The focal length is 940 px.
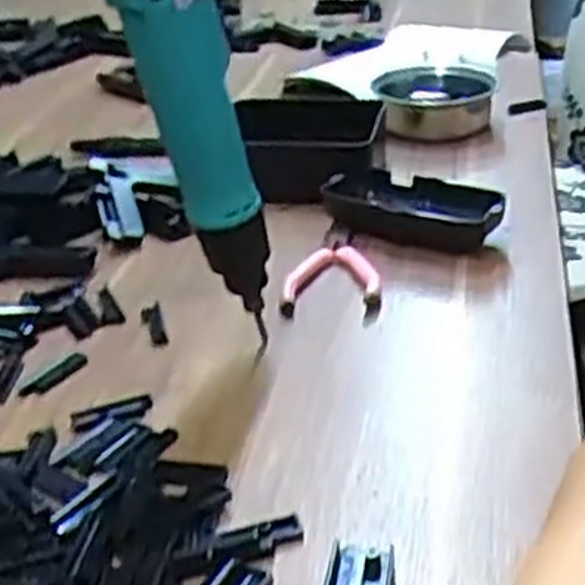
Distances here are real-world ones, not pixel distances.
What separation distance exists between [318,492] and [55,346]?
0.19 metres

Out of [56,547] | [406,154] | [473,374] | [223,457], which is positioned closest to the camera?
[56,547]

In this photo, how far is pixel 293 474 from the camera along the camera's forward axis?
0.39 meters

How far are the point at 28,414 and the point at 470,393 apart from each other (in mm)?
205

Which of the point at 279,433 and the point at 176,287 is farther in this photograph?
the point at 176,287

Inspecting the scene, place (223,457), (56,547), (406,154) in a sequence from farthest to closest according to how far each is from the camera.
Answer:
(406,154)
(223,457)
(56,547)

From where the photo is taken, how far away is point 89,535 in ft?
1.18

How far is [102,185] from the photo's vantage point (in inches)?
24.52

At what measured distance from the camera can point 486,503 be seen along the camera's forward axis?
36.7cm

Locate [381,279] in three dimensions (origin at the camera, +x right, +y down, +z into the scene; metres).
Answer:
(0.050, -0.006, 0.526)

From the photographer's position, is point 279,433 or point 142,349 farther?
point 142,349

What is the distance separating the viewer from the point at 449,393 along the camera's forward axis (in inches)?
17.21

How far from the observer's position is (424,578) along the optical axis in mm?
331

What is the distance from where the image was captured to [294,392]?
1.460 ft

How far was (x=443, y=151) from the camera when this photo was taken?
0.70 m

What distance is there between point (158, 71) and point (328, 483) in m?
0.18

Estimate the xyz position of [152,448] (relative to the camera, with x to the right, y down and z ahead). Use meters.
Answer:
(-0.059, 0.068, 0.414)

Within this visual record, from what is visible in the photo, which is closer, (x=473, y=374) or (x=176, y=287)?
(x=473, y=374)

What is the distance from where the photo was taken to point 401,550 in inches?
13.51

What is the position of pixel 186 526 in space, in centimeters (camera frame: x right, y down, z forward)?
(-4.0, 9.0, 36.3)

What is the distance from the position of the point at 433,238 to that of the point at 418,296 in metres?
0.06

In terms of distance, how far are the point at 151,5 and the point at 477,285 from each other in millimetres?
236

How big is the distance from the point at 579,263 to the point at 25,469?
0.95 metres
